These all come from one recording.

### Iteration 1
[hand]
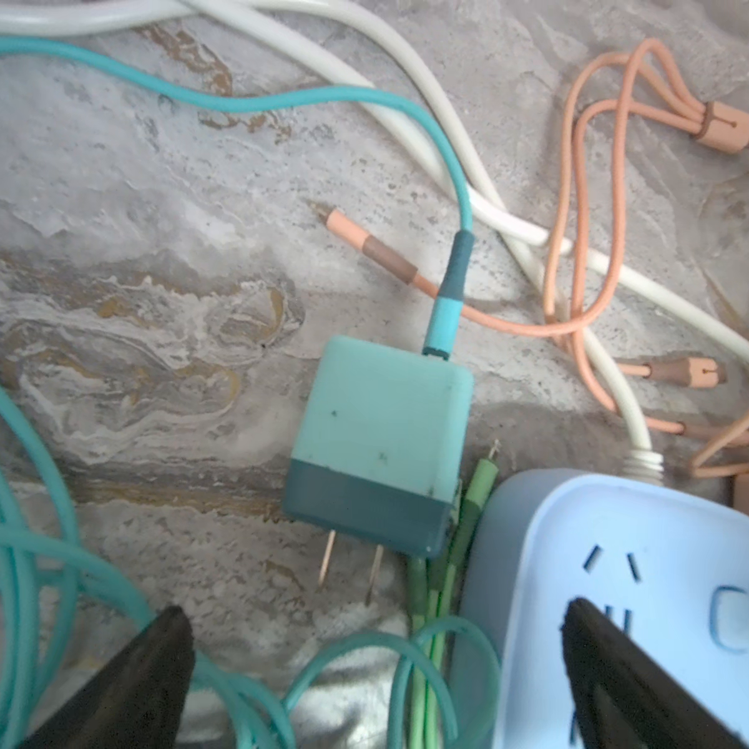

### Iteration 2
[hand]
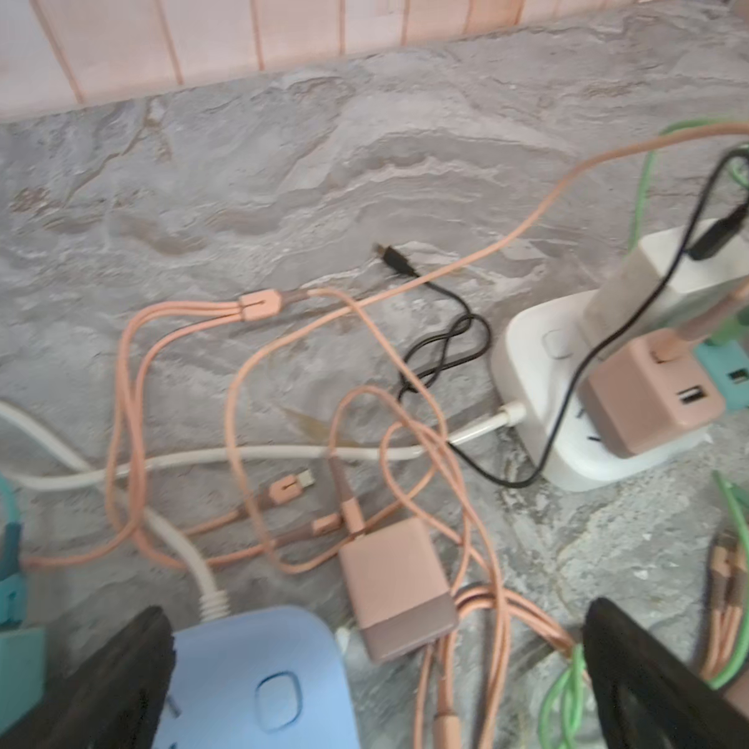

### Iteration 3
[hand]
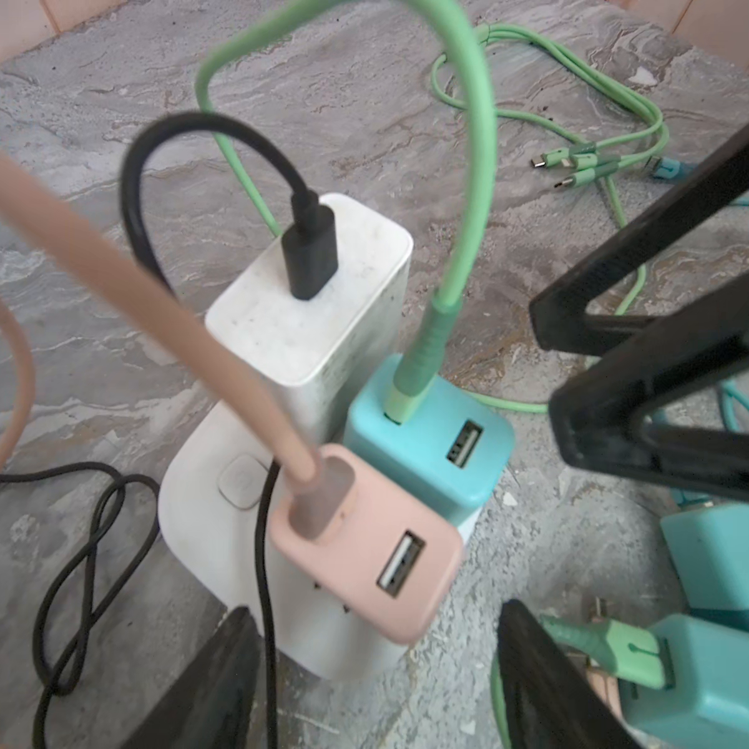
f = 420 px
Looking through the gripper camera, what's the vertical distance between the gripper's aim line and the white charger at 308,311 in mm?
56 mm up.

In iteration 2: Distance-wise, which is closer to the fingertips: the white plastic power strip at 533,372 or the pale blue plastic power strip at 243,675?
The answer is the pale blue plastic power strip.

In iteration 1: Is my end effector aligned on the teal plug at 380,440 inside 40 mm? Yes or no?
yes

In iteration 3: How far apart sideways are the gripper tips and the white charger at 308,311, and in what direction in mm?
16 mm left.

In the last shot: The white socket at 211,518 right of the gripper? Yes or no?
no

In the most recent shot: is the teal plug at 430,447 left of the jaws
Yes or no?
no

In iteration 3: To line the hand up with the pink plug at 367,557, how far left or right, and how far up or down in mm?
Adjust 1 mm left and 16 mm up.

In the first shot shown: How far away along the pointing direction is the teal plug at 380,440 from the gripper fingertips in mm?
Around 25 mm forward.

